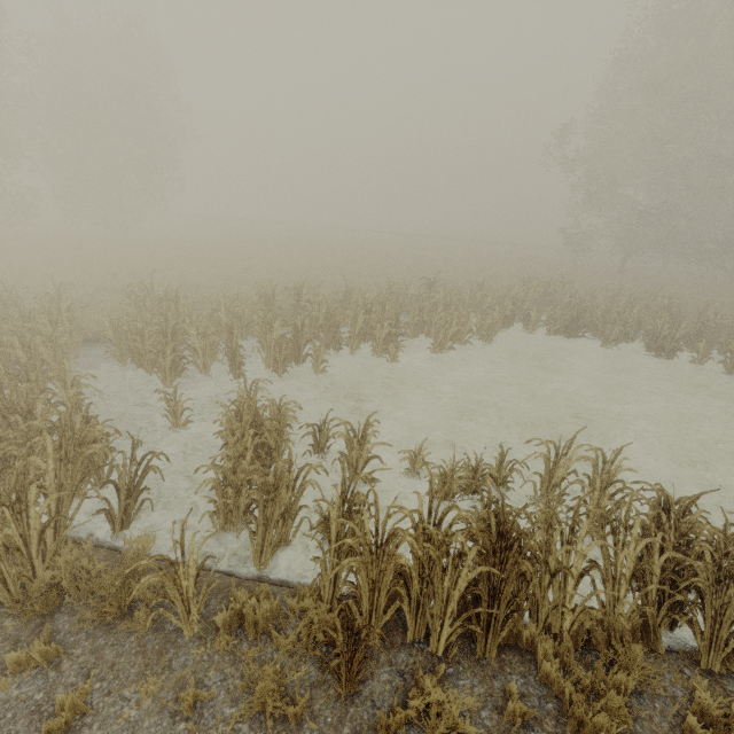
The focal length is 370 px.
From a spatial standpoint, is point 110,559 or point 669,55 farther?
point 669,55

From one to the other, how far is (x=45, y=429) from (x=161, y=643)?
3616 mm

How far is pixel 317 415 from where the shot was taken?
372 inches

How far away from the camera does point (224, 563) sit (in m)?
5.37

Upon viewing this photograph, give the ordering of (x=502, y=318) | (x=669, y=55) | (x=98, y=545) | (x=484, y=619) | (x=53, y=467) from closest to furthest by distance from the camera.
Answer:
(x=484, y=619), (x=53, y=467), (x=98, y=545), (x=502, y=318), (x=669, y=55)

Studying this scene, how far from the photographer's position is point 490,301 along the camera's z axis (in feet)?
52.9

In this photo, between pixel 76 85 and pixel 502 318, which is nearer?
pixel 502 318

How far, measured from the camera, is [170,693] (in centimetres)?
362

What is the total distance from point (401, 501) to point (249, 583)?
3.25m

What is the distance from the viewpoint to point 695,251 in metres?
25.2

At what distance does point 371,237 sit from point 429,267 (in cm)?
1843

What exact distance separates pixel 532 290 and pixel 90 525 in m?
17.5

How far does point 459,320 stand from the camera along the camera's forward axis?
1359 centimetres

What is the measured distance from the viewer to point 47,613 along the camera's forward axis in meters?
4.21

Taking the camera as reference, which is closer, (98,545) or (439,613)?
(439,613)

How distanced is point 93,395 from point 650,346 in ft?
61.1

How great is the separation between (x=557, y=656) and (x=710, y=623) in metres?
1.84

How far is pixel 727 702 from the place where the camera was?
3.82 metres

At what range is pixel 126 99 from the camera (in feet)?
88.5

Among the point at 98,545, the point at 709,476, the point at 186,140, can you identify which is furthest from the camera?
the point at 186,140

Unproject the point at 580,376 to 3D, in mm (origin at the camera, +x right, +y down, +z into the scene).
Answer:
(7731, 352, 13266)
